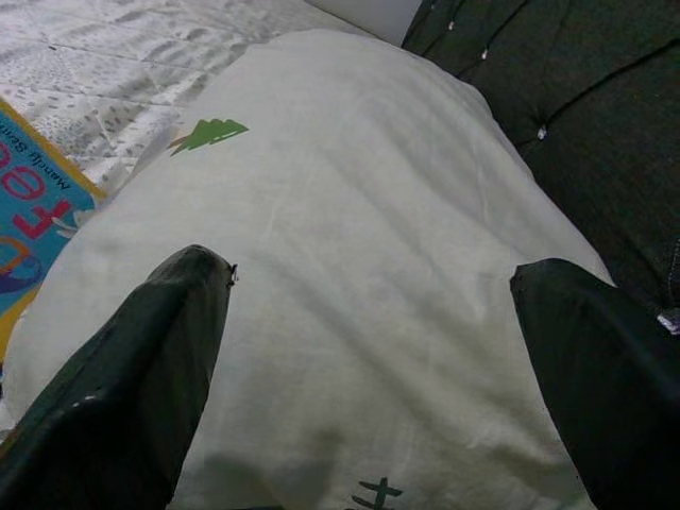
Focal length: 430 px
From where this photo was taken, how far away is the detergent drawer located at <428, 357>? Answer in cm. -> I can't tell, because I don't see any detergent drawer.
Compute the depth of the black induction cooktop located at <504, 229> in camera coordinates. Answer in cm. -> I don't see any black induction cooktop in this image.
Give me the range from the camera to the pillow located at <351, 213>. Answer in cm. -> 20 centimeters
